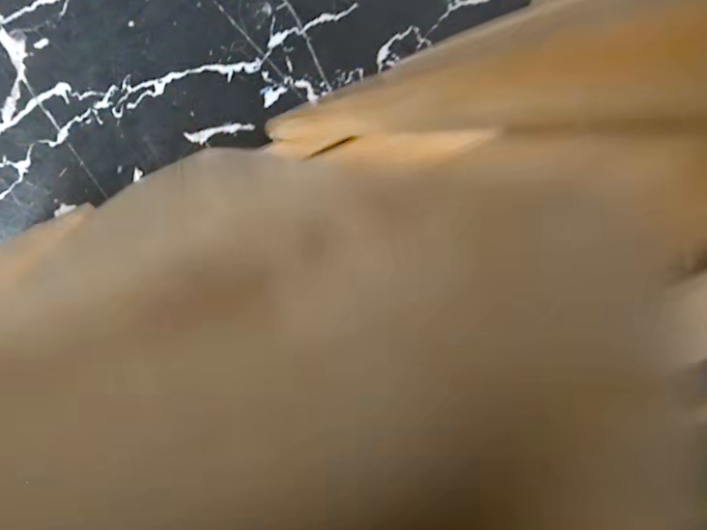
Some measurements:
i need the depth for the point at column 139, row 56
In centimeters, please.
15 centimetres

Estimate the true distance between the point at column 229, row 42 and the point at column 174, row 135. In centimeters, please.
3 centimetres

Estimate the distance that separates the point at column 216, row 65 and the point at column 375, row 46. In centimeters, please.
4 centimetres

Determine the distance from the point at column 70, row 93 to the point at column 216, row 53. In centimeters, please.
4 centimetres

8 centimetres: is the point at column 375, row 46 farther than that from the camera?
yes

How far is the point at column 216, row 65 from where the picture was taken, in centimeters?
16 centimetres

